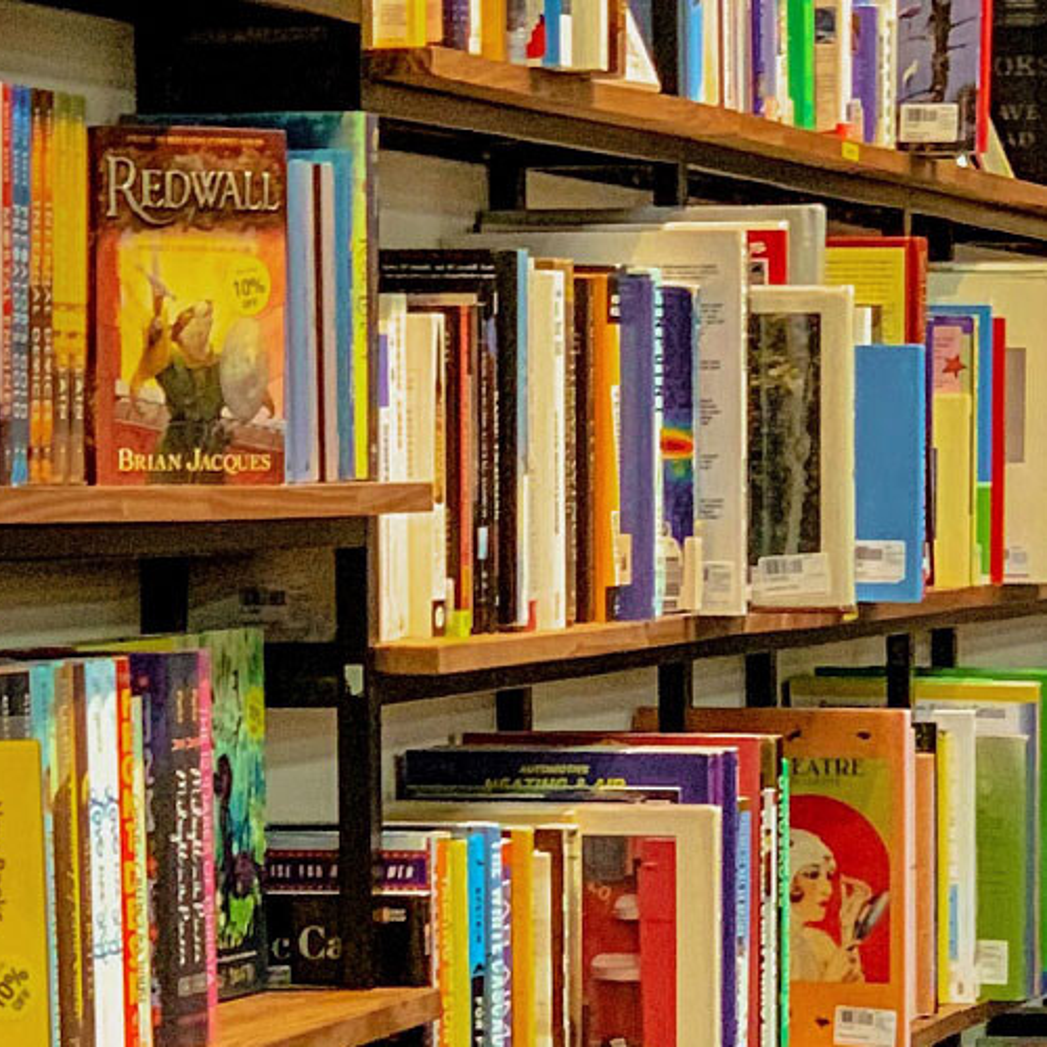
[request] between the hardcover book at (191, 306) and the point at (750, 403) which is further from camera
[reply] point at (750, 403)
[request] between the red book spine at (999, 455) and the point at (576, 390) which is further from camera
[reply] red book spine at (999, 455)
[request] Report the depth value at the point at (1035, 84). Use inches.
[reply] 176.7
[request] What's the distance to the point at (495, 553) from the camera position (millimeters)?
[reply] 3207
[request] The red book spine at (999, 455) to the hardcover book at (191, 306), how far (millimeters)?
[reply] 1520
